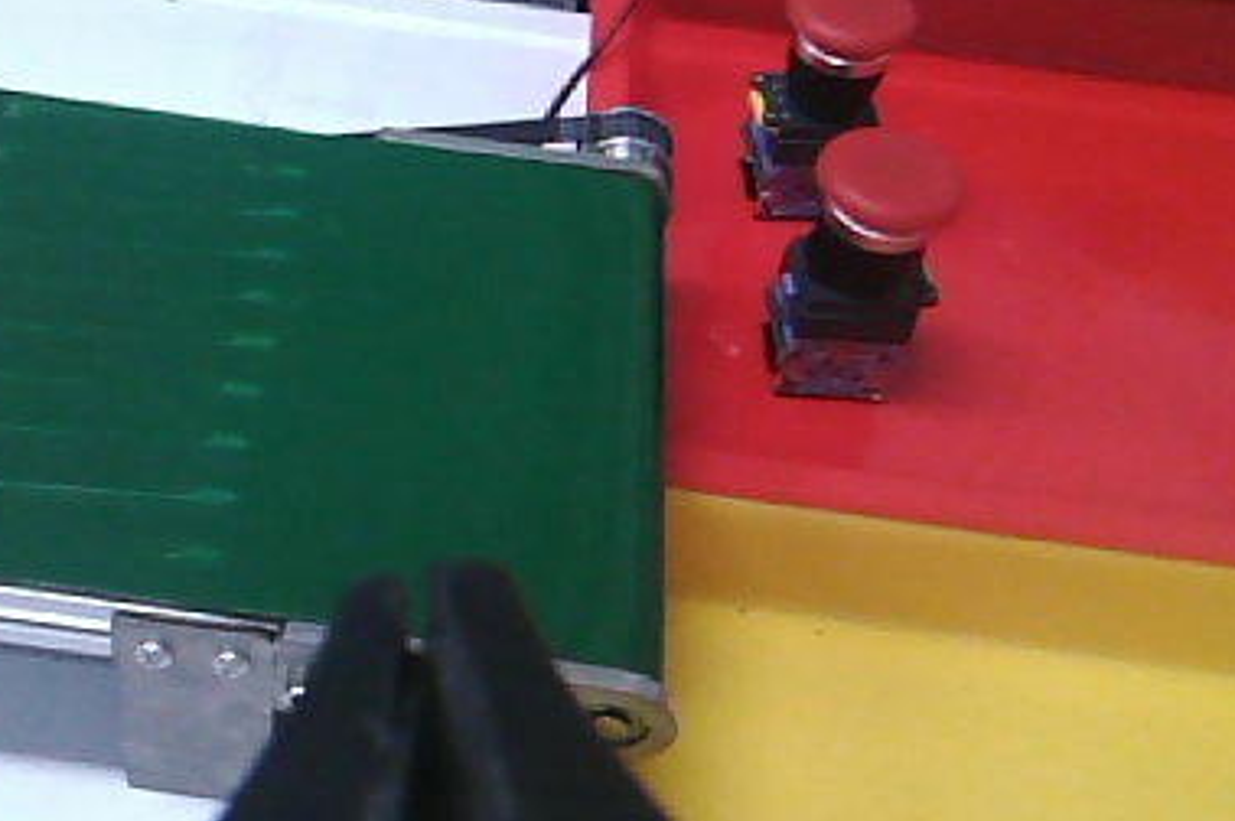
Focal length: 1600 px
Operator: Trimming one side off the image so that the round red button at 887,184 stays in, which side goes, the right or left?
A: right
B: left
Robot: B
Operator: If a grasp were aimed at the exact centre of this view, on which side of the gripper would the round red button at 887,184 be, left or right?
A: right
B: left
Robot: A
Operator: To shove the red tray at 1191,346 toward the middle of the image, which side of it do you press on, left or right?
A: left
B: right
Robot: B
